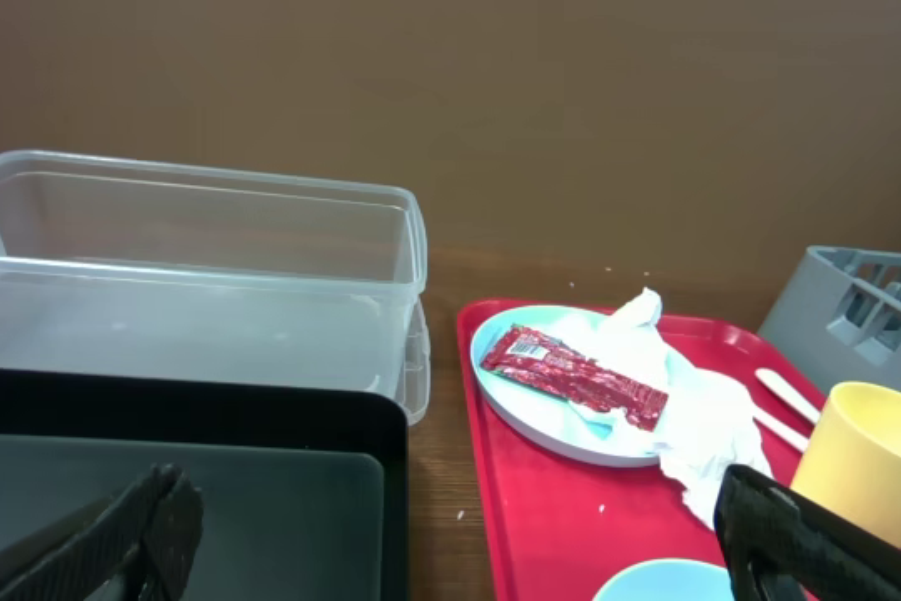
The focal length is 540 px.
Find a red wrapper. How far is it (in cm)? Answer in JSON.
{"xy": [529, 358], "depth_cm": 41.4}
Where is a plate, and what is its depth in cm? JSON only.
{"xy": [536, 414], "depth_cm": 38.4}
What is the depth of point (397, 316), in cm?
32.2
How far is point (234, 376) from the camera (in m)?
0.340
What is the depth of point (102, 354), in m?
0.323
